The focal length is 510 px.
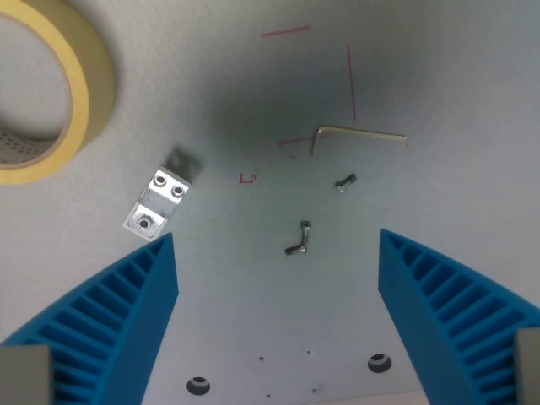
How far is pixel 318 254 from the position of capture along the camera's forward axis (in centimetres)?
35.5

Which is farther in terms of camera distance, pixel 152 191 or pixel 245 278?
pixel 245 278

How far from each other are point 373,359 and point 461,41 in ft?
0.766

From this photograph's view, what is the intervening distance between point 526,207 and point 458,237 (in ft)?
0.157

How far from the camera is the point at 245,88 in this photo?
31.0 cm

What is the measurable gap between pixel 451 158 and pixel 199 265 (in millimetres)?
184

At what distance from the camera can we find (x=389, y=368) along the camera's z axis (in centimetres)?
39.5

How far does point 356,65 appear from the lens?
30.5 cm

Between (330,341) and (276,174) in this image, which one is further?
(330,341)

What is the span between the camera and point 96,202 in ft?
1.110

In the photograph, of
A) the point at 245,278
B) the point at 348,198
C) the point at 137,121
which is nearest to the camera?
the point at 137,121

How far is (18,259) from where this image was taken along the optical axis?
0.355 meters

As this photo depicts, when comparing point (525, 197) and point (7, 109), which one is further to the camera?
point (525, 197)

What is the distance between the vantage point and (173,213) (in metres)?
0.342

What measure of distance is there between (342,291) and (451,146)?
0.409 ft

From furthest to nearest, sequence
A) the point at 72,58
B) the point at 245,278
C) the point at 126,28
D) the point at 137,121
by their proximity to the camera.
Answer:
1. the point at 245,278
2. the point at 137,121
3. the point at 126,28
4. the point at 72,58

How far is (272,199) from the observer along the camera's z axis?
339 millimetres

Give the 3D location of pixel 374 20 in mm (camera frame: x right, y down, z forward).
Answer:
(58, -108, 296)

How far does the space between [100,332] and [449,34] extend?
267mm

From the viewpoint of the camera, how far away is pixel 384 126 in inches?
12.62

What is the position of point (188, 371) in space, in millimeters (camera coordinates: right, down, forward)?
(-65, 126, 393)

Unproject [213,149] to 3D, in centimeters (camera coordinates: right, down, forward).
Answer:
(-3.8, -3.7, 32.5)

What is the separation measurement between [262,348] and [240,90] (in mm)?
194
